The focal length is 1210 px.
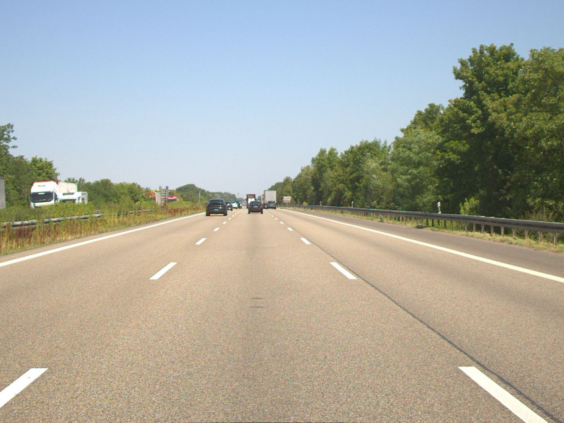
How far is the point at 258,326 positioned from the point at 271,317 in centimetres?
109

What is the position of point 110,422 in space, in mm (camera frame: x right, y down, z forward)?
(-1164, 1424, 8187)

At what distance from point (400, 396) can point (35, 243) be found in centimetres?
2867

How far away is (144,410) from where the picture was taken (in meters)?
8.67

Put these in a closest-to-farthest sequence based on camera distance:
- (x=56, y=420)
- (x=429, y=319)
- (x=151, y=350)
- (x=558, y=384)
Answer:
1. (x=56, y=420)
2. (x=558, y=384)
3. (x=151, y=350)
4. (x=429, y=319)

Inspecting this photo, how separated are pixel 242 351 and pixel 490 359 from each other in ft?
7.95

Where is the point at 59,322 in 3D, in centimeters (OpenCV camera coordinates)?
(-273, 135, 1474)

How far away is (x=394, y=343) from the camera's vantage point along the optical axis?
12655 millimetres

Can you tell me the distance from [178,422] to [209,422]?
22 cm

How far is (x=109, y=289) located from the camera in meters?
20.0

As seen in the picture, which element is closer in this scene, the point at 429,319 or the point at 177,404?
the point at 177,404

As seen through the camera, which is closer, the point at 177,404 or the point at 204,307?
the point at 177,404

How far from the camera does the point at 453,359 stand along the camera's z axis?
1150 cm

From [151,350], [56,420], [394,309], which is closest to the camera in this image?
[56,420]

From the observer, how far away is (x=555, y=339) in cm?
1312

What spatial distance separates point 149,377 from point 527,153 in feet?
166

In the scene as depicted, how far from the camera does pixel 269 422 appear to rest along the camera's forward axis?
8.21 m

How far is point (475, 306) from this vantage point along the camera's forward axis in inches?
678

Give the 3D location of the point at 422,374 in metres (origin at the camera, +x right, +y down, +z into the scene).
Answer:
(1.21, 1.39, 10.39)

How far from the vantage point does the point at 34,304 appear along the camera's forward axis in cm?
1731

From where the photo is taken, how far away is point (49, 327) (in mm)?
14100

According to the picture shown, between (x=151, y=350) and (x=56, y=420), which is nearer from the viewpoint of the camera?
(x=56, y=420)

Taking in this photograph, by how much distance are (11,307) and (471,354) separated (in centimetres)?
744
